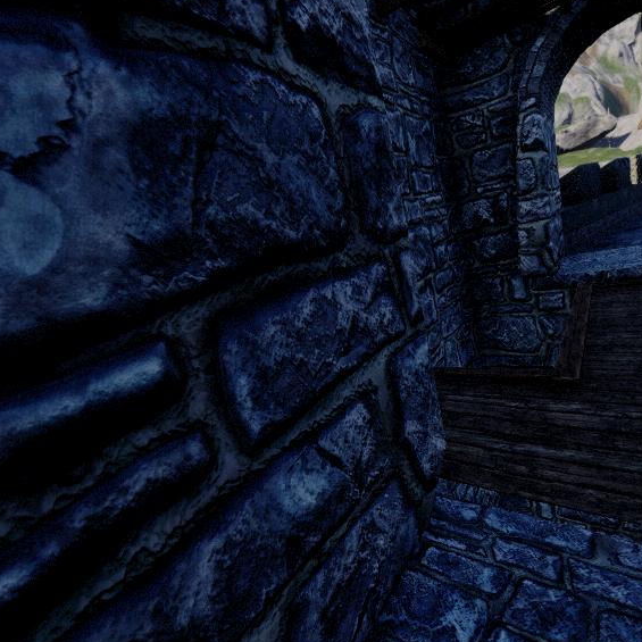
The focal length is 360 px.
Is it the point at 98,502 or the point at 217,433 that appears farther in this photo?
the point at 217,433

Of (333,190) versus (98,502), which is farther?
(333,190)

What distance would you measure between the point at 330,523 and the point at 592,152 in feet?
278

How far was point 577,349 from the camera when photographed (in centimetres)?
326

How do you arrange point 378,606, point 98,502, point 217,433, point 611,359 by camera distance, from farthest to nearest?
point 611,359 → point 378,606 → point 217,433 → point 98,502

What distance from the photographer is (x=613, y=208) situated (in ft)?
32.2

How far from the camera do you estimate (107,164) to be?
769mm

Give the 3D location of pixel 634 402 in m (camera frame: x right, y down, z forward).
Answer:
(2.14, 0.56, 2.44)

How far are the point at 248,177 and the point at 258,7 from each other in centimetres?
56

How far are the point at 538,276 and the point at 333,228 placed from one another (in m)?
6.67

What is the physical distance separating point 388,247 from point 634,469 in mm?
1775

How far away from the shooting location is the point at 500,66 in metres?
6.10

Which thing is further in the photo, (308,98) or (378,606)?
(378,606)

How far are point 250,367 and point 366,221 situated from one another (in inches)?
33.9

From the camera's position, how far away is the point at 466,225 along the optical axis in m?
7.13

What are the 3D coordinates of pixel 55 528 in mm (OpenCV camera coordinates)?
(-483, 378, 670)

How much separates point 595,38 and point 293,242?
899 centimetres

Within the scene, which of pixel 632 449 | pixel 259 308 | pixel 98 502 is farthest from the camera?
pixel 632 449

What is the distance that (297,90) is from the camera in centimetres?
125

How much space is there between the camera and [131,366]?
2.58 feet

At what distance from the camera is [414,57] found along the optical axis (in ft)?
19.9

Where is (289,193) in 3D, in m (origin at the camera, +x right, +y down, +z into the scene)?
(-0.10, -0.42, 1.19)

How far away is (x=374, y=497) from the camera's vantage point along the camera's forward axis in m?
1.49
